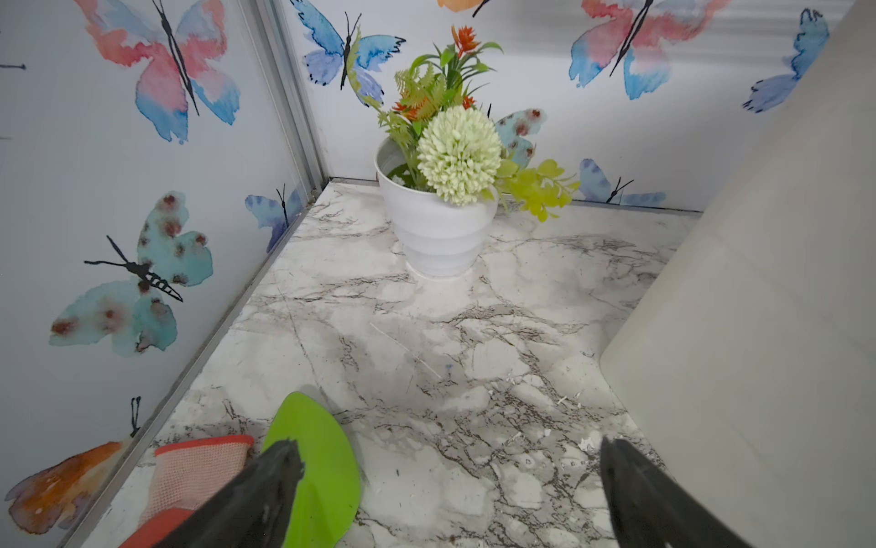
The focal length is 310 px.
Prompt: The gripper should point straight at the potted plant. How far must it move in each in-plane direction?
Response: You point straight at the potted plant after moving 0 cm right and 6 cm up.

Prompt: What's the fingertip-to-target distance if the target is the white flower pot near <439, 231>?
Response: The white flower pot is located 21 cm from the end effector's fingertips.

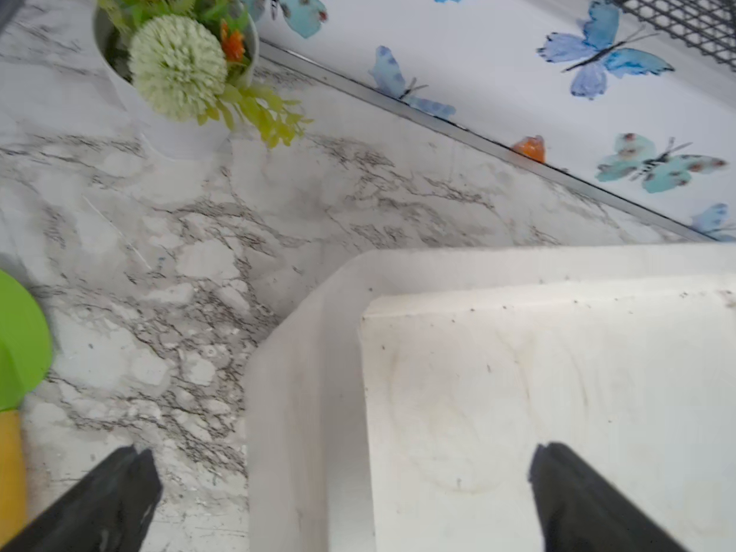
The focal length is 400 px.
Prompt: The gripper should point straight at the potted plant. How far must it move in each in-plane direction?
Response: You point straight at the potted plant after moving 10 cm left and 9 cm up.

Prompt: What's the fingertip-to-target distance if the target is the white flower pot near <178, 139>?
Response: The white flower pot is located 34 cm from the end effector's fingertips.

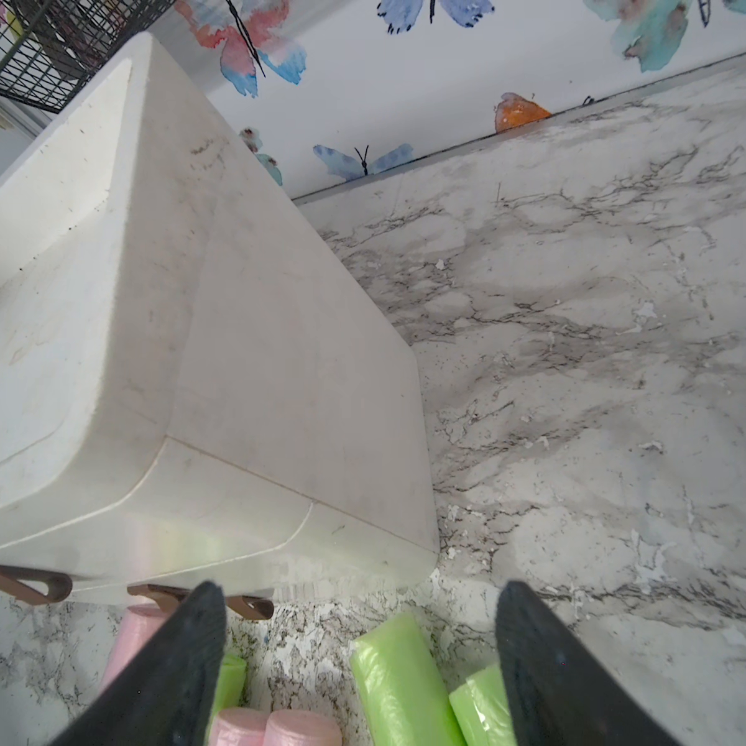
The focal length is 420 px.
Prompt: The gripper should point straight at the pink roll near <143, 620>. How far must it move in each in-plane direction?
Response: You point straight at the pink roll near <143, 620> after moving 18 cm left and 26 cm down.

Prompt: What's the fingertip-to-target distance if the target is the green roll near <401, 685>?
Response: The green roll near <401, 685> is located 18 cm from the end effector's fingertips.

